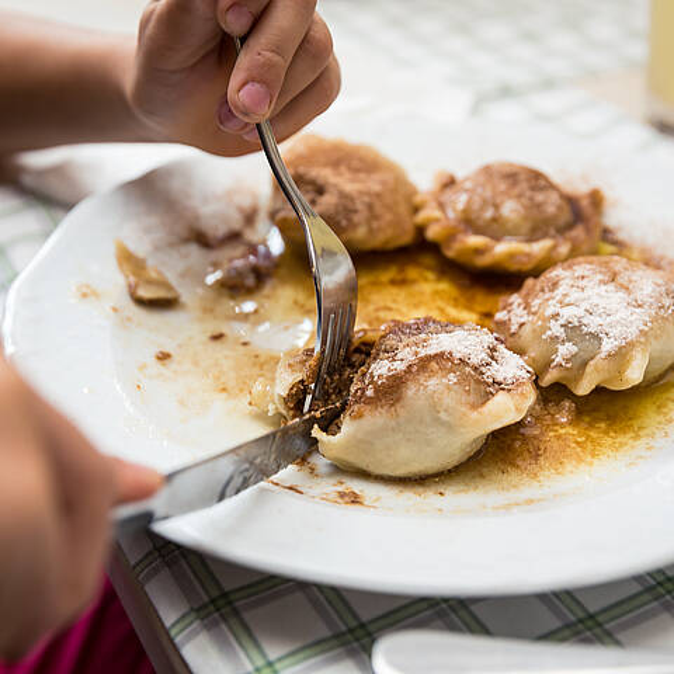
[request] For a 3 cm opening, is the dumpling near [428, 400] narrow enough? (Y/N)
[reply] N
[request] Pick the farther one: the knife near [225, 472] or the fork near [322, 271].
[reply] fork
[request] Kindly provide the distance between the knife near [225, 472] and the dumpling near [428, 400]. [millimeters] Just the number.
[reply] 81
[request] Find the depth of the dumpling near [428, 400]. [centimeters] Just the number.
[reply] 47.7
